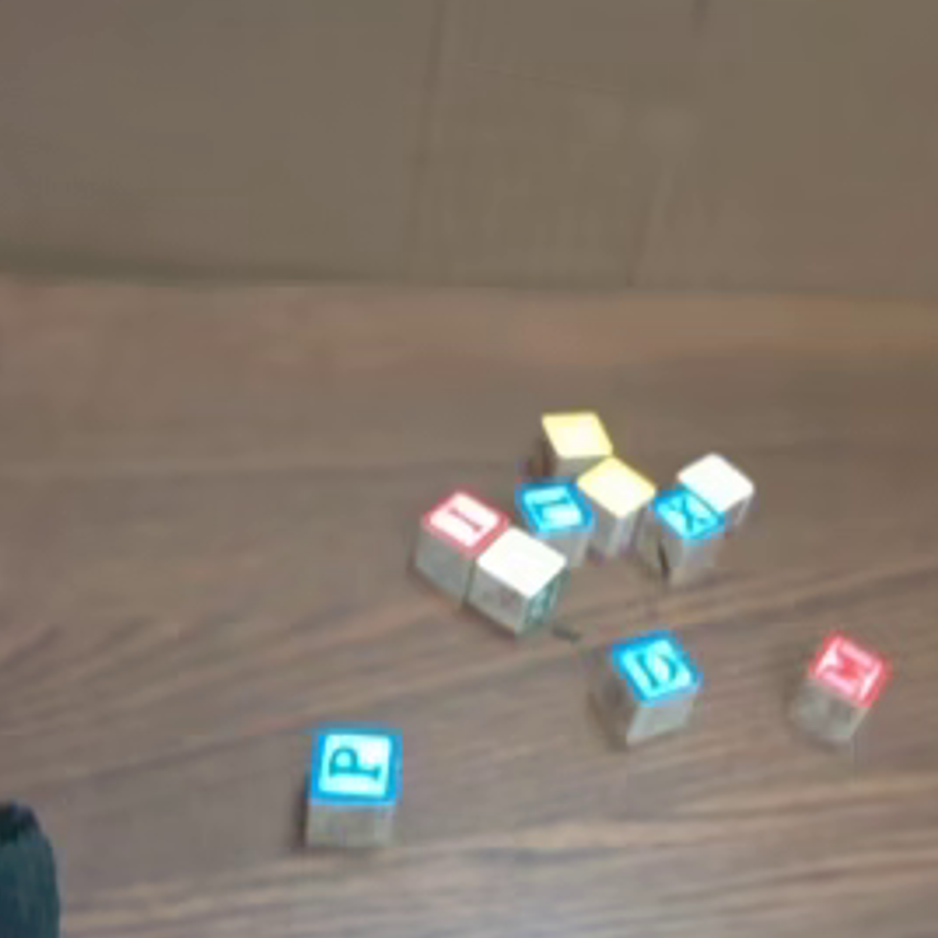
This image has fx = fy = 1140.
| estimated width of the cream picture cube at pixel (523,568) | 4 cm |
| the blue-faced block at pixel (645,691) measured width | 4 cm |
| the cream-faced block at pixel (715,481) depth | 57 cm |
